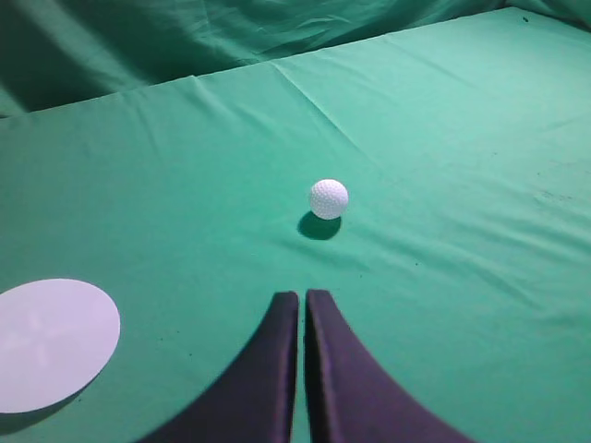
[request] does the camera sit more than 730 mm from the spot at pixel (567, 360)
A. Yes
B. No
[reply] B
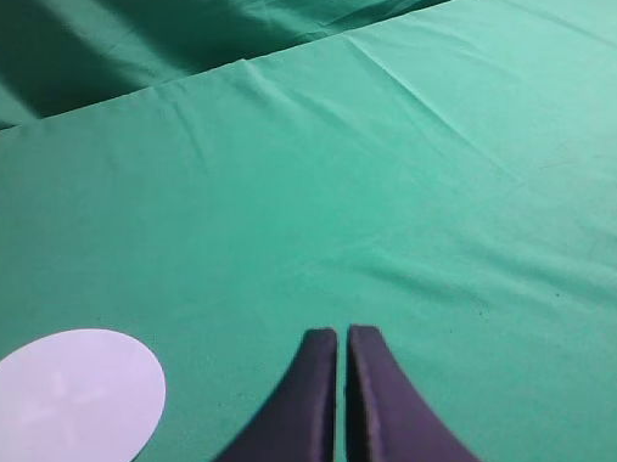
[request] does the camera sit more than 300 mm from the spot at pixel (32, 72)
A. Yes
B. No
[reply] A
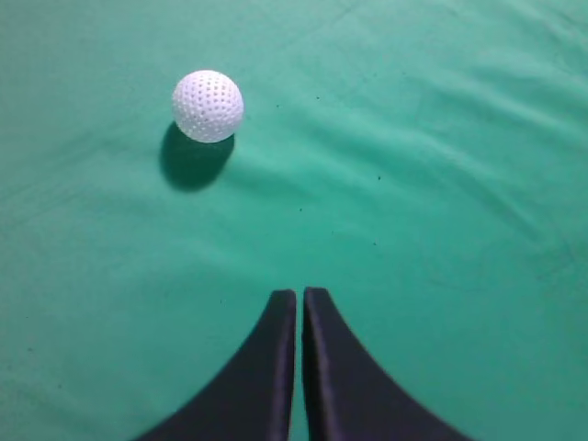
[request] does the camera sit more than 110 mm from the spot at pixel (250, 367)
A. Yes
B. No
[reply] B
